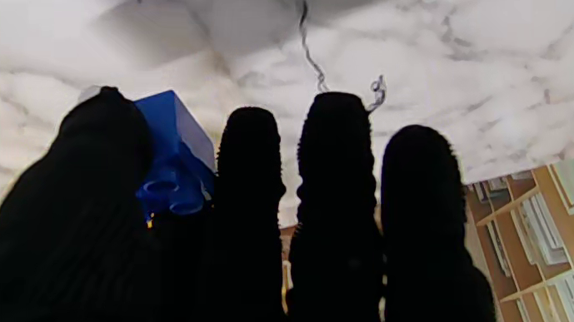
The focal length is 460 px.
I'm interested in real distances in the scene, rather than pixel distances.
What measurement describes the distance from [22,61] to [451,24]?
0.476 ft

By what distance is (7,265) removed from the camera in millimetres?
59

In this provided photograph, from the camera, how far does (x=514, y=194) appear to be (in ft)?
2.547

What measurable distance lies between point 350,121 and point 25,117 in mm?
125

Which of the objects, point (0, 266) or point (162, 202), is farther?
point (162, 202)

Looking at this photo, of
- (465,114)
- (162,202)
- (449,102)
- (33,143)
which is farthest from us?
(465,114)

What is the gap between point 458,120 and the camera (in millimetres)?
263

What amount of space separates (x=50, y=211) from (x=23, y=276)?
0.010m

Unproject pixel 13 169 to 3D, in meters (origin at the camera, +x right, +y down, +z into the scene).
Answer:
(-0.133, 0.004, 0.208)

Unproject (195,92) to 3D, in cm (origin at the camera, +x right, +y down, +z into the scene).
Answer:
(-3.6, -2.7, 17.5)

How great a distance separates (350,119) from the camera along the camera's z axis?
12.9cm

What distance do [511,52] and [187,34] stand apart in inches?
5.34

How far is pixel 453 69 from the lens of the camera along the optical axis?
20.2 centimetres

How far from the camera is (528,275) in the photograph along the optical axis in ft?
2.394

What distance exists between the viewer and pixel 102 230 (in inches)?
2.58

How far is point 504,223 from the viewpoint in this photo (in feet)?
2.513

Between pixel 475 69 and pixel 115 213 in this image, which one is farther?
pixel 475 69

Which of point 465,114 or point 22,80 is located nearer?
point 22,80

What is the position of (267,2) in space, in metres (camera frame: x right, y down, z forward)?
(-0.006, -0.047, 0.133)

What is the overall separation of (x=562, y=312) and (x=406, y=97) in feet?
2.067

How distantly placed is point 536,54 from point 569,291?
623 millimetres

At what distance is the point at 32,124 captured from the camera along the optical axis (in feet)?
0.563

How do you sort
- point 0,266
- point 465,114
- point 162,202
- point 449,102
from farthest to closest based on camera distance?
1. point 465,114
2. point 449,102
3. point 162,202
4. point 0,266
